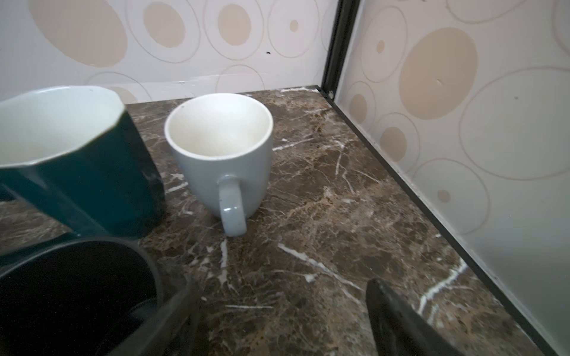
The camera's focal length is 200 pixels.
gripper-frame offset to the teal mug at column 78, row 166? 0.12 m to the left, then 0.04 m up, then 0.04 m forward.
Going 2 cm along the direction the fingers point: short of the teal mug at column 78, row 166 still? Yes.
